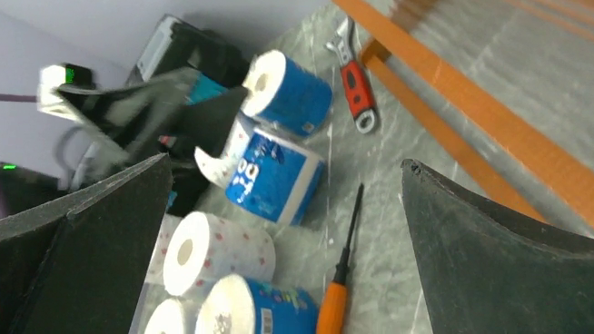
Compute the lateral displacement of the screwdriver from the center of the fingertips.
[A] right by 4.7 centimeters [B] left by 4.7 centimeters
A
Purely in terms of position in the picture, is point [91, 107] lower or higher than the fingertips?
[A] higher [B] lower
A
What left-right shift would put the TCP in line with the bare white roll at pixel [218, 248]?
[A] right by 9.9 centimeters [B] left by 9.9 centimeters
B
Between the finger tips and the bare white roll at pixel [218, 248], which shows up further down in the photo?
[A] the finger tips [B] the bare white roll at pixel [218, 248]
B
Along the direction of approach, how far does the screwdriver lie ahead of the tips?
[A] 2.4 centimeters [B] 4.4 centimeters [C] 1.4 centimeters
B
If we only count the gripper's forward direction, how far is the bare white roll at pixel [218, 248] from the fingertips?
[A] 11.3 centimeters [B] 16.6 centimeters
A
